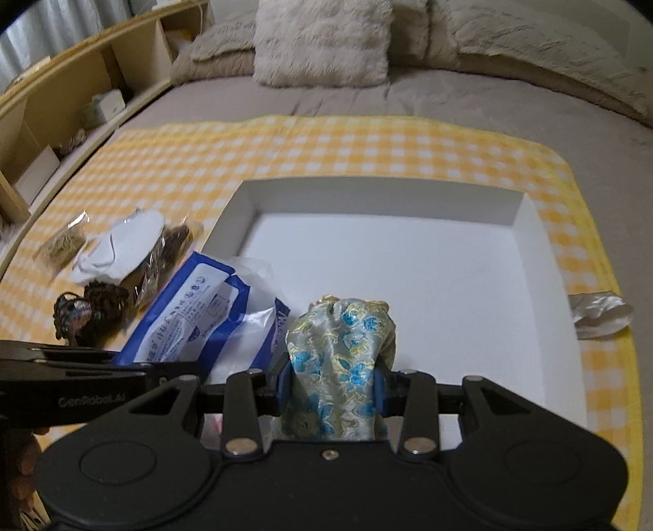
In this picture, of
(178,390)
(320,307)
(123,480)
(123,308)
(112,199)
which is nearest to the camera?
(123,480)

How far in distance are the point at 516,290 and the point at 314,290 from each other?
0.198 metres

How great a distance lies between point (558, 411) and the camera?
0.171 metres

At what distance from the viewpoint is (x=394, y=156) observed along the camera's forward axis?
0.400m

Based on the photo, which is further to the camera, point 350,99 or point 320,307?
point 350,99

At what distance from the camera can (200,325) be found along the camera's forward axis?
197 mm

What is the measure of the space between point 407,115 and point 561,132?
0.336 meters

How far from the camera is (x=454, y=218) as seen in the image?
0.310 metres

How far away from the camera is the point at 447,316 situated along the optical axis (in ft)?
0.831

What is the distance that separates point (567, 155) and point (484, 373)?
0.455 meters

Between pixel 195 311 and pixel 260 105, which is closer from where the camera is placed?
pixel 195 311

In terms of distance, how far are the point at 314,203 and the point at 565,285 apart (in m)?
0.296

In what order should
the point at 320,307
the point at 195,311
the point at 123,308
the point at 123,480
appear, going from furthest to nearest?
the point at 123,308 → the point at 195,311 → the point at 320,307 → the point at 123,480

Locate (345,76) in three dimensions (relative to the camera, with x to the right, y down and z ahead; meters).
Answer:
(0.026, -0.460, 0.559)

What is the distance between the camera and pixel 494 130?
0.432 m

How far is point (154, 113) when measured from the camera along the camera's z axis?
638 millimetres

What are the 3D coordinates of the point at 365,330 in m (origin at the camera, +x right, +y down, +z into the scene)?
(0.012, 0.018, 0.119)

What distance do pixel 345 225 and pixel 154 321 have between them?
8.63 inches

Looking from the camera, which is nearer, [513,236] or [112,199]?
[513,236]

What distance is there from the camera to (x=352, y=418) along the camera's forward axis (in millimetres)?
104

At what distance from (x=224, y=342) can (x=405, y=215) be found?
0.746 feet

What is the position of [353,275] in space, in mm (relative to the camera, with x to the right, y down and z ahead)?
(19, -8, 289)

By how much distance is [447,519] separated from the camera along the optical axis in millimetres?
36
